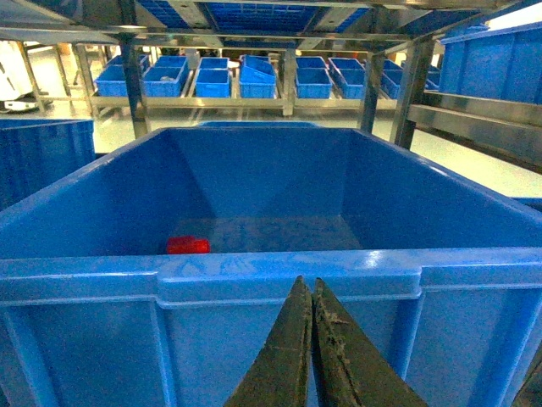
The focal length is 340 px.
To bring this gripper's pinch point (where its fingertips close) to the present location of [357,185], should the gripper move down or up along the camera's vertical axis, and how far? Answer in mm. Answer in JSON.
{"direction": "up", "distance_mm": 64}

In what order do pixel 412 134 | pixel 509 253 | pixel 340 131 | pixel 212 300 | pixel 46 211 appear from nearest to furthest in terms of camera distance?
pixel 212 300 → pixel 509 253 → pixel 46 211 → pixel 340 131 → pixel 412 134

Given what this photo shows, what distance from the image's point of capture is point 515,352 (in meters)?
0.194

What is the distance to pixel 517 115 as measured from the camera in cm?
63.2

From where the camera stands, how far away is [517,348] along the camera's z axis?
0.193 m

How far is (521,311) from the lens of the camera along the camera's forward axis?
186mm

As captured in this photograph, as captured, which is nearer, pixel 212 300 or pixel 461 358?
pixel 212 300

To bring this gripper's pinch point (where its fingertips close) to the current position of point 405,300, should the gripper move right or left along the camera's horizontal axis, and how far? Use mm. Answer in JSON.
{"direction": "right", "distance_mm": 57}

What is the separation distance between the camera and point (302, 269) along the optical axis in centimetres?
15.7

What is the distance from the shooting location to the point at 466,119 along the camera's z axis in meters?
0.736

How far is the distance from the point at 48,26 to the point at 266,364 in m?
0.835

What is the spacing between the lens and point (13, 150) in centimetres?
64.4

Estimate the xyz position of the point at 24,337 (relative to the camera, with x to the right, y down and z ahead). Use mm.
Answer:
(-124, 62, 165)

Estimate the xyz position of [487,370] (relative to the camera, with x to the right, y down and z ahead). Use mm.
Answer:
(131, 100, 209)

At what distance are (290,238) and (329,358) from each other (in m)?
0.502

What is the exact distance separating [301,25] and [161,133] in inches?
15.46

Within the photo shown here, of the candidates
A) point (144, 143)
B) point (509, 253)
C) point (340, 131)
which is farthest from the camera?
point (340, 131)

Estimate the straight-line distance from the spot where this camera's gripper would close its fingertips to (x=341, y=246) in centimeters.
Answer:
46.4

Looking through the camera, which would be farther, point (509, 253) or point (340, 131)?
point (340, 131)

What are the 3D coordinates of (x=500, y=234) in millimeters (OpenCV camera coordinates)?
(160, 18, 241)

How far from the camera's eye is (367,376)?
0.211ft

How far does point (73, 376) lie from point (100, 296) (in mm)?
64

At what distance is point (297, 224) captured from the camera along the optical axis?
0.625 m

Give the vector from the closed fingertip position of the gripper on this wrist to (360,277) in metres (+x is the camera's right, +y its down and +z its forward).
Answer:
(0.029, 0.008, 0.054)

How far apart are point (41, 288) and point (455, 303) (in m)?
0.204

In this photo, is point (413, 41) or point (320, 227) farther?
point (413, 41)

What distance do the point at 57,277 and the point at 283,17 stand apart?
0.641m
